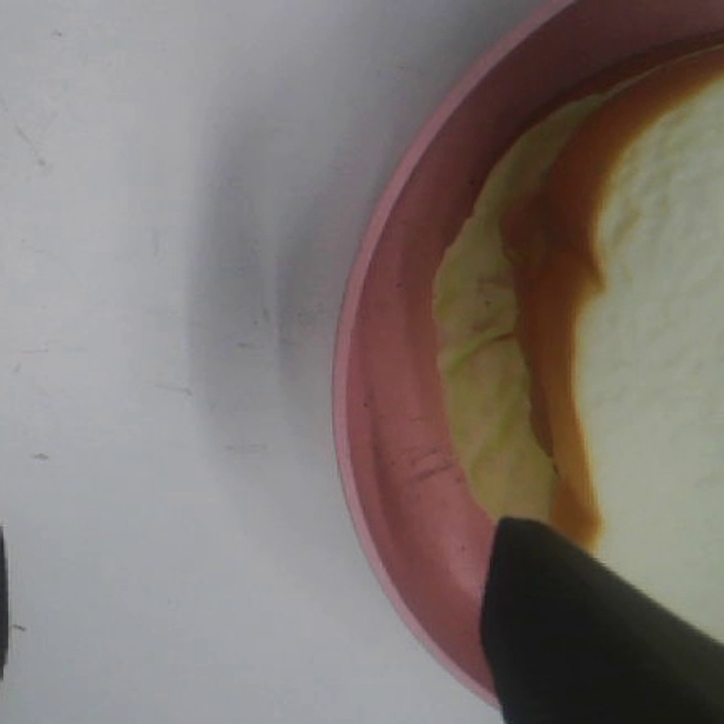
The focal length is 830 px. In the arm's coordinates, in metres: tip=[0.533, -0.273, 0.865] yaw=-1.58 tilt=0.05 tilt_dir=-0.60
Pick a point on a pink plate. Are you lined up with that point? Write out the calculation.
Pink plate: pixel (382, 415)
Where the gripper would land: (229, 352)
Offset right in the picture ≈ 0.040 m
Offset up in the picture ≈ -0.014 m
Picture right, in the arm's axes = (cos(yaw), sin(yaw)) = (cos(-1.58), sin(-1.58)) = (-0.009, -1.000)
Picture up, in the arm's axes = (-sin(yaw), cos(yaw)) = (1.000, -0.009)
Move = offset right * picture right + offset up * picture up = 0.040 * (-0.009, -1.000) + (-0.014) * (1.000, -0.009) = (-0.014, -0.040) m
Goal = tip + move = (0.533, -0.273) + (-0.014, -0.040) = (0.519, -0.313) m
Length of the move = sqrt((-0.014)^2 + (-0.040)^2) = 0.042 m
Lined up (within 0.02 m)? 0.042 >= 0.02, so no
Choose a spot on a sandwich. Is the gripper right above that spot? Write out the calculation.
Sandwich: pixel (663, 331)
Where the gripper would land: (229, 352)
Offset right in the picture ≈ 0.089 m
Offset up in the picture ≈ 0.021 m
Picture right, in the arm's axes = (cos(yaw), sin(yaw)) = (cos(-1.58), sin(-1.58)) = (-0.009, -1.000)
Picture up, in the arm's axes = (-sin(yaw), cos(yaw)) = (1.000, -0.009)
Move = offset right * picture right + offset up * picture up = 0.089 * (-0.009, -1.000) + 0.021 * (1.000, -0.009) = (0.020, -0.089) m
Goal = tip + move = (0.533, -0.273) + (0.020, -0.089) = (0.553, -0.362) m
Length of the move = sqrt(0.020^2 + (-0.089)^2) = 0.091 m
Lined up (within 0.02 m)? 0.091 >= 0.02, so no
